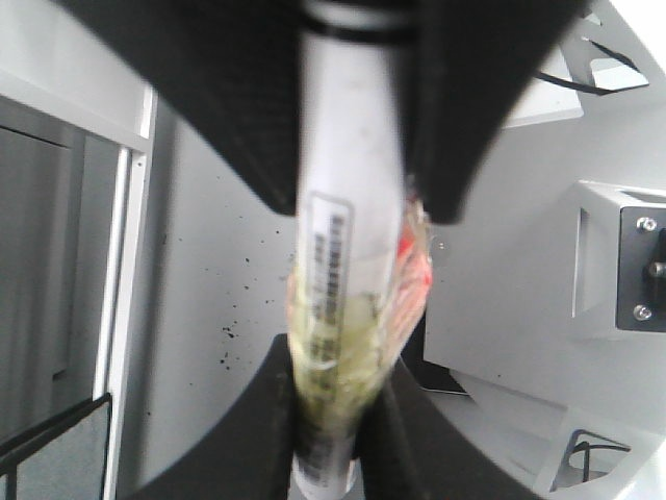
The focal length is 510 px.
- how far between pixel (573,47) and pixel (516,328)
Give it in cm.
- around 31 centimeters
- Pixel (343,119) or pixel (516,328): which one is farther away from the camera?
- pixel (516,328)
- Pixel (343,119) from pixel (104,481), distance? Give it in cm.
- around 69 centimeters
- Let me know the depth of pixel (359,214). Give it in cm.
- around 6 centimeters
- depth of pixel (104,481)
Give it in cm.
- around 61 centimeters
- Camera-to-pixel (573,47) range? Give it in cm.
- around 43 centimeters
- i need the depth for pixel (71,464)
Give it in cm.
- around 53 centimeters
- From this vantage point, how far off is pixel (365,348)? Give it in cm.
- around 8 centimeters
